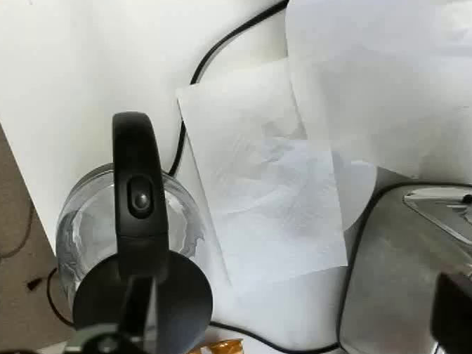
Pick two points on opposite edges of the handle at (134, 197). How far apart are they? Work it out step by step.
Actual span ~ 3.7 cm
Opposite edges: (114, 198), (164, 196)
Span in pixels = sqrt((164 - 114)**2 + (198 - 196)**2) = 50 px
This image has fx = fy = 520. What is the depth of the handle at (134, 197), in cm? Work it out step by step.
Distance from the camera = focal length * actual span / span in pixels = 520 * 3.7 / 50 = 38.5 cm
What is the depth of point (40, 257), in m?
1.408
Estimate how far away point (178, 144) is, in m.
0.566
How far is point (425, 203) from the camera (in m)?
0.613
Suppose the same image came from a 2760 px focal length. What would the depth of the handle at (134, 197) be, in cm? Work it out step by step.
Distance from the camera = focal length * actual span / span in pixels = 2760 * 3.7 / 50 = 204.2 cm
